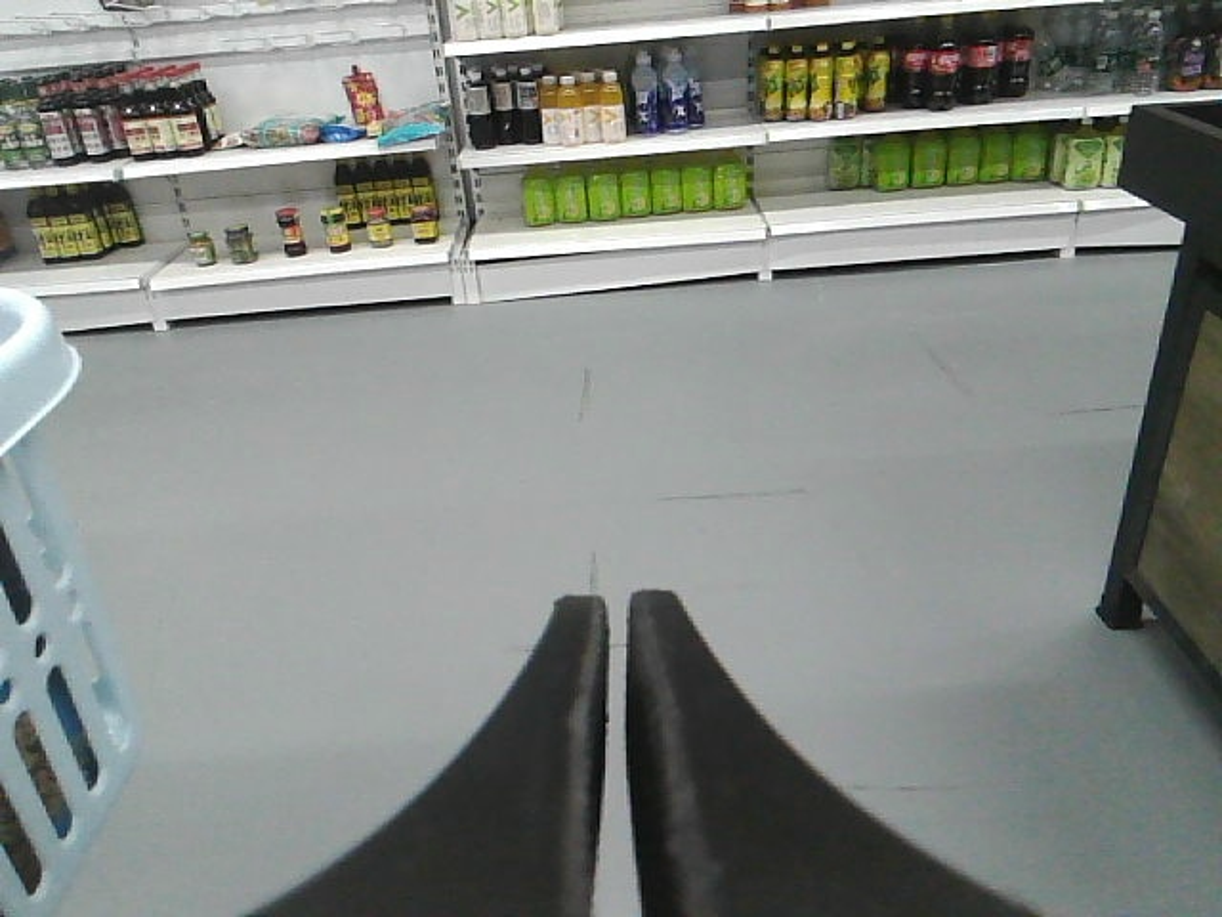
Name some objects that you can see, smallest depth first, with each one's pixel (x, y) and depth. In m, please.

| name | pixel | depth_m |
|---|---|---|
| dark soda bottle | [946, 58] | 2.698 |
| dark soda bottle | [1016, 52] | 2.772 |
| white store shelf | [724, 128] | 2.811 |
| small glass jar | [239, 239] | 2.852 |
| small glass jar | [333, 218] | 2.864 |
| small glass jar | [287, 218] | 2.869 |
| green bottle | [965, 144] | 2.888 |
| green bottle | [1032, 144] | 2.892 |
| green bottle | [602, 182] | 2.899 |
| green bottle | [930, 151] | 2.902 |
| green bottle | [665, 174] | 2.906 |
| small glass jar | [201, 247] | 2.909 |
| green bottle | [892, 153] | 2.910 |
| small glass jar | [380, 232] | 2.912 |
| green bottle | [995, 157] | 2.917 |
| white store shelf | [491, 239] | 2.919 |
| green bottle | [539, 201] | 2.940 |
| green bottle | [634, 193] | 2.942 |
| green bottle | [697, 191] | 2.942 |

